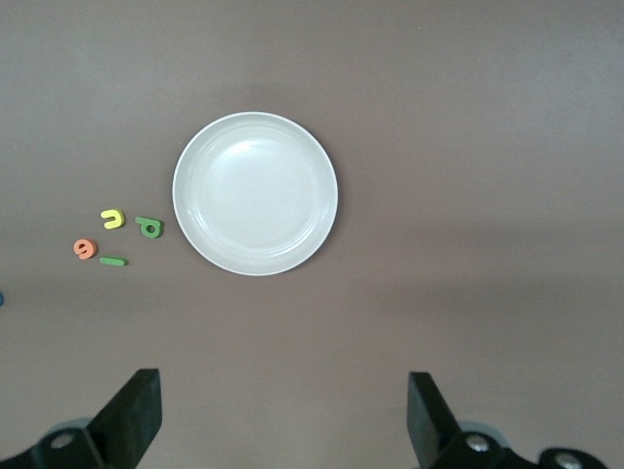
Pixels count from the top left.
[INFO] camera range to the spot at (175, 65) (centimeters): 49.7
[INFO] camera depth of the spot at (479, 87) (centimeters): 49.3
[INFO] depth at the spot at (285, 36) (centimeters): 48.6
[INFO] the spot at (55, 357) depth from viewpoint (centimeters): 58.8
